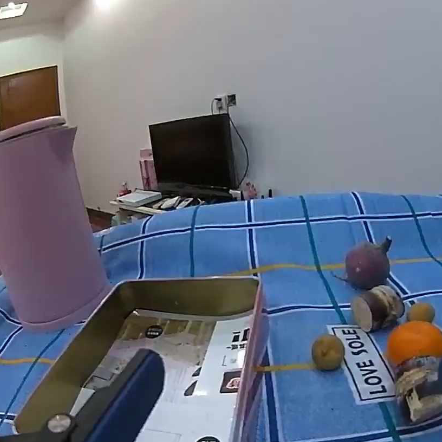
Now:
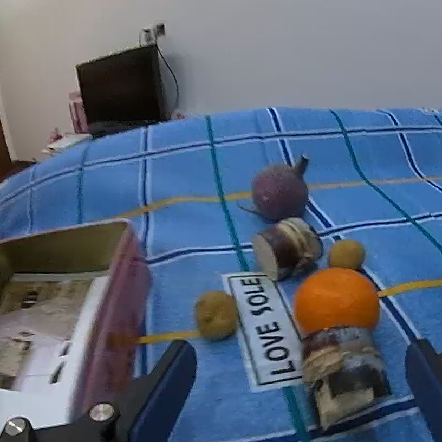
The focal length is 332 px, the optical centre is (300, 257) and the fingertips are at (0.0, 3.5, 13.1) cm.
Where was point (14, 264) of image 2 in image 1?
[139, 301]
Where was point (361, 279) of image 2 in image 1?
[435, 328]
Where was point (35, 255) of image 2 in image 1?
[161, 296]
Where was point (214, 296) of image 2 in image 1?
[328, 337]
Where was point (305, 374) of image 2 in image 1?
[399, 388]
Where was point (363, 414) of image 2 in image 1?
[435, 419]
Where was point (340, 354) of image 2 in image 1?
[424, 372]
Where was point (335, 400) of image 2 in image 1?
[421, 401]
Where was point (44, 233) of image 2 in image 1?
[169, 280]
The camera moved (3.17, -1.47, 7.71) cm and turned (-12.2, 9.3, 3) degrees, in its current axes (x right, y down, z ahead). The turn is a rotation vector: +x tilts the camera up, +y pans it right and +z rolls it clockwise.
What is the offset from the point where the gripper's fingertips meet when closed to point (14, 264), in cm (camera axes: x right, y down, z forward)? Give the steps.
Same point in image 1: (139, 301)
Lens distortion: too large to triangulate
Depth ≈ 20.5 cm
Right of the camera ≈ -24.4 cm
Down from the camera ≈ 0.6 cm
From the fingertips = (right, down, depth) - fingertips = (-24.4, 0.6, 20.5) - (0.0, 3.5, 13.1) = (-24.4, -2.9, 7.4) cm
If I closed now, would that point be between the fingertips? no
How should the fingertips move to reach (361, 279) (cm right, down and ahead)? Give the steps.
Same point in image 1: (435, 328)
Lens distortion: too large to triangulate
Depth ≈ 18.0 cm
Right of the camera = (x - centre x) * depth / focal length = (361 - 300) * 18.0 / 332 = 3.3 cm
Down from the camera = (y - centre y) * depth / focal length = (279 - 257) * 18.0 / 332 = 1.2 cm
From the fingertips = (right, down, depth) - fingertips = (3.3, 1.2, 18.0) - (0.0, 3.5, 13.1) = (3.3, -2.3, 4.9) cm
If I closed now, would that point be between the fingertips? no
